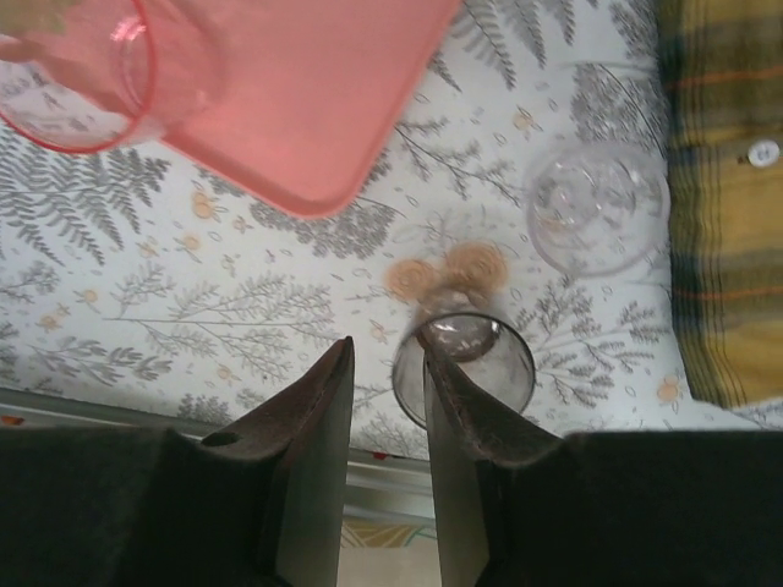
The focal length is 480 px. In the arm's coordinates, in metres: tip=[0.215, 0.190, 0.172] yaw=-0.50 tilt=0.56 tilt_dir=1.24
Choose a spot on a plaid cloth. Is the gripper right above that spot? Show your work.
Plaid cloth: at (722, 45)
Spot straight below the gripper: (419, 242)
Error right in the image ~ 0.145 m
Error up in the image ~ 0.106 m
Image right, in the arm's axes = (cos(yaw), sin(yaw)) = (cos(-0.50), sin(-0.50)) = (0.878, -0.479)
Image up, in the arm's axes = (-sin(yaw), cos(yaw)) = (0.479, 0.878)
Move = error right * image right + error up * image up = 0.145 * (0.878, -0.479) + 0.106 * (0.479, 0.878) = (0.178, 0.024) m
New position = tip + move = (0.215, 0.190) + (0.178, 0.024) = (0.393, 0.214) m
Distance to move = sqrt(0.178**2 + 0.024**2) = 0.180 m
Lined up (within 0.02 m)? 0.180 >= 0.02, so no
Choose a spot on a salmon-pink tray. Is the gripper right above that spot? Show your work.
Salmon-pink tray: at (324, 72)
Spot straight below the gripper: (419, 242)
Error right in the image ~ -0.057 m
Error up in the image ~ 0.098 m
Image right, in the arm's axes = (cos(yaw), sin(yaw)) = (cos(-0.50), sin(-0.50)) = (0.878, -0.479)
Image up, in the arm's axes = (-sin(yaw), cos(yaw)) = (0.479, 0.878)
Move = error right * image right + error up * image up = -0.057 * (0.878, -0.479) + 0.098 * (0.479, 0.878) = (-0.003, 0.113) m
New position = tip + move = (0.215, 0.190) + (-0.003, 0.113) = (0.212, 0.303) m
Distance to move = sqrt((-0.003)**2 + 0.113**2) = 0.113 m
Lined up (within 0.02 m)? 0.113 >= 0.02, so no
